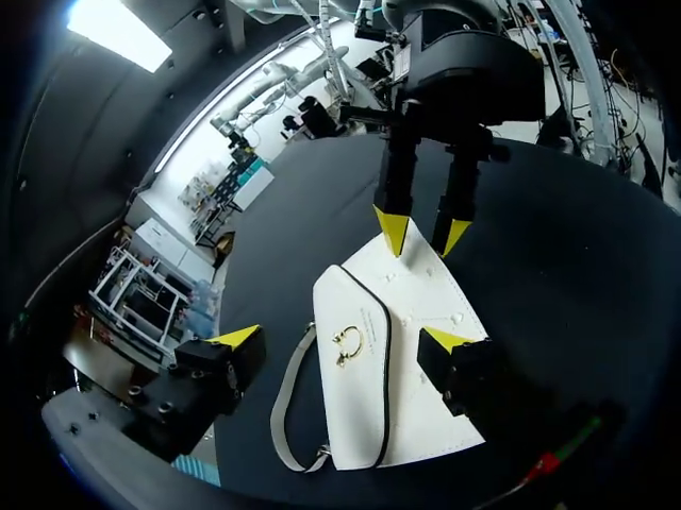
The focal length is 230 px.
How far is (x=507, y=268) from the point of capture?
170mm

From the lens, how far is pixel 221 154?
4.55 m

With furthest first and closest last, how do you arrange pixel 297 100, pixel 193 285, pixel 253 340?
1. pixel 297 100
2. pixel 193 285
3. pixel 253 340

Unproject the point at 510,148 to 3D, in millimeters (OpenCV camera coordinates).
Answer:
(258, -159, 241)

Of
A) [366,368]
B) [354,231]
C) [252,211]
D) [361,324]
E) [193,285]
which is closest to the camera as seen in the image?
[366,368]

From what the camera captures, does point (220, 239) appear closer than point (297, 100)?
No

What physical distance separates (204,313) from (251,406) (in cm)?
328.1

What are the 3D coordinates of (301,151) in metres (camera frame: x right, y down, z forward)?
(-0.266, -0.701, 1.430)

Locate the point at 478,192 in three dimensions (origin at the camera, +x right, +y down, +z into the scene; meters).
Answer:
(0.178, -0.078, 0.245)

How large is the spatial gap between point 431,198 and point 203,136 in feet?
19.03

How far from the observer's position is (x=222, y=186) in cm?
494.2

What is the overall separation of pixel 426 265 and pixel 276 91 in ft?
8.96

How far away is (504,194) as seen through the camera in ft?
0.70

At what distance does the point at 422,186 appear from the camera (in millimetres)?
329

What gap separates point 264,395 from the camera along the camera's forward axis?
0.27 metres

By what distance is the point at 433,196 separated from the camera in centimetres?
30.0

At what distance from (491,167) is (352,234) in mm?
247

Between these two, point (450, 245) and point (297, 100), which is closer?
point (450, 245)

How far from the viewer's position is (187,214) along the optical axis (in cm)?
489.9

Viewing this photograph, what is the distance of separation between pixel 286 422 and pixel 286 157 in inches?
75.19

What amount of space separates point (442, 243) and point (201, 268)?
5.50 meters

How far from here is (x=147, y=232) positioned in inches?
140.61

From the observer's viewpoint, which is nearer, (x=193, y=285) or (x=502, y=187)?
(x=502, y=187)
